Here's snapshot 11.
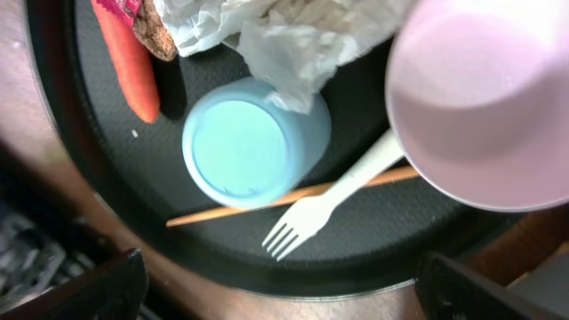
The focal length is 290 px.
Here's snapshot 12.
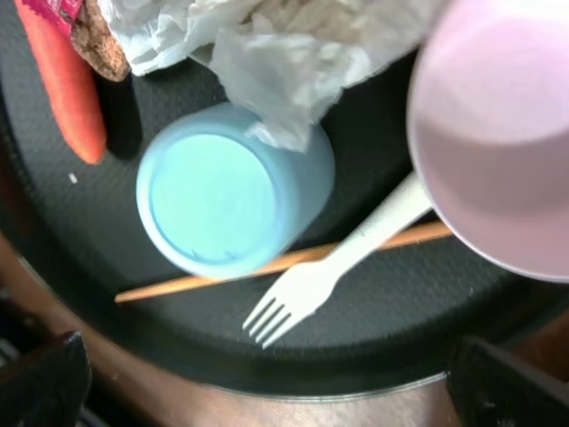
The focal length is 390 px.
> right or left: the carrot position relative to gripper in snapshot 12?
left
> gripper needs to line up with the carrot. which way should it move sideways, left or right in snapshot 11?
left
